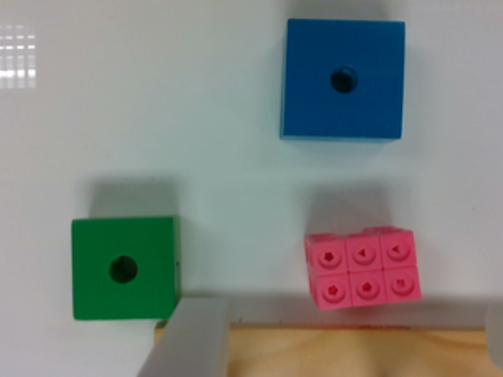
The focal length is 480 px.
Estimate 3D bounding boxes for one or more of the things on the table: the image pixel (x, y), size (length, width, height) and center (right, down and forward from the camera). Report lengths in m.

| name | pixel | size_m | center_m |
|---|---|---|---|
| pink block | [326, 253] | [0.021, 0.021, 0.037] | [0.043, 0.039, 0.297] |
| blue cube | [343, 79] | [0.071, 0.070, 0.029] | [0.055, -0.065, 0.300] |
| green cube | [123, 267] | [0.062, 0.059, 0.029] | [-0.074, 0.047, 0.300] |

